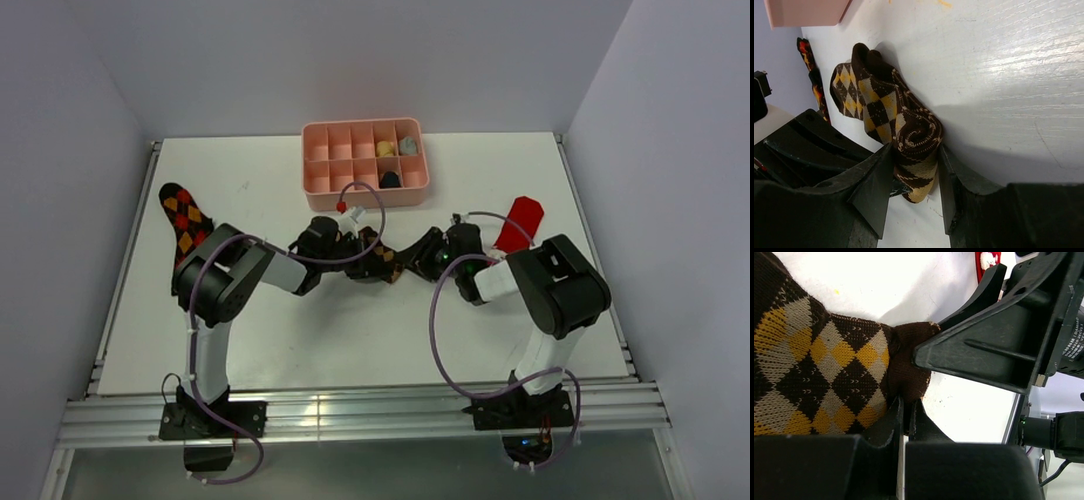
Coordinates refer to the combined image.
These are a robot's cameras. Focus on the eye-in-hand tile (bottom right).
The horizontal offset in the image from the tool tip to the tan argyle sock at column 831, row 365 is 0.04 meters left.
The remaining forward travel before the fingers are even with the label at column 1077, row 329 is 0.05 meters.
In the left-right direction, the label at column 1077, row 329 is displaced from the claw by 0.13 meters right.
